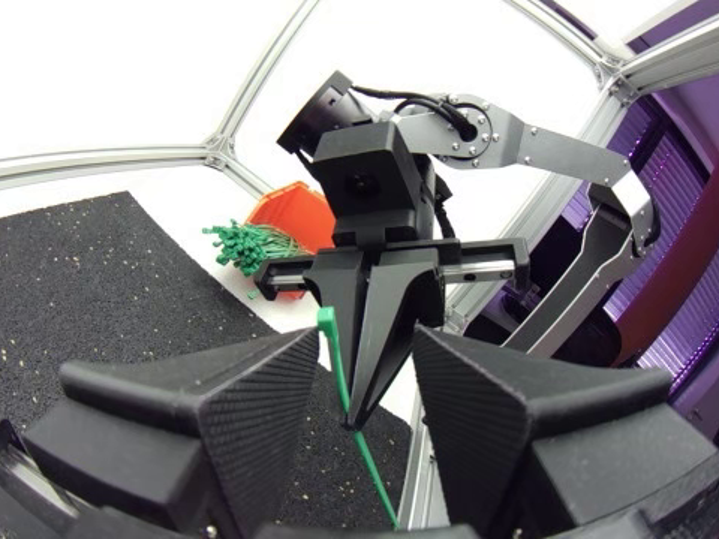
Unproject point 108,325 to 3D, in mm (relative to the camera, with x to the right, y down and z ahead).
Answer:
(-265, 65, 285)

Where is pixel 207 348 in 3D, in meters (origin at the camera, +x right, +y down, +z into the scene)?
(-0.175, 0.093, 0.358)

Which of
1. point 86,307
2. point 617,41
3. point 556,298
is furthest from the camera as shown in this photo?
point 617,41

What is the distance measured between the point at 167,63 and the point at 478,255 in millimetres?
648

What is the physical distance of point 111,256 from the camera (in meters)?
0.35

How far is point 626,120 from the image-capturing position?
1.80 metres

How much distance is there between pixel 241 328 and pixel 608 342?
4.688ft

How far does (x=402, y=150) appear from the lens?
0.547ft

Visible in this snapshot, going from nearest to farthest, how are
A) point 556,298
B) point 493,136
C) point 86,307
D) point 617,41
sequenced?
point 493,136 → point 86,307 → point 556,298 → point 617,41

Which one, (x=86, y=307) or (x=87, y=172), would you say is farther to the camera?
(x=87, y=172)

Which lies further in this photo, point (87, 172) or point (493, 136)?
point (87, 172)

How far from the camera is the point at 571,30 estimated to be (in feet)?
1.66

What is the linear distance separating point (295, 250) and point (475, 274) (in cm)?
43.4

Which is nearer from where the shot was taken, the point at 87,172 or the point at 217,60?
the point at 87,172

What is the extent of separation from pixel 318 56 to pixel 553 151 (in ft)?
2.14

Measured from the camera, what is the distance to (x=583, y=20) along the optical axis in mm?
457

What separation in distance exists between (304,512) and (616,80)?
913 mm

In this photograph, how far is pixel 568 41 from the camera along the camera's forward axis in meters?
0.53

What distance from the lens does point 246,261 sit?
0.42 m

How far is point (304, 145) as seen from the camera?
23.2 cm

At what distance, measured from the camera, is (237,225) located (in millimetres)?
415

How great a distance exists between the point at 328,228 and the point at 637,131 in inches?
104.25

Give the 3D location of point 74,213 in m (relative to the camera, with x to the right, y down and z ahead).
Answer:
(-0.402, -0.069, 0.347)
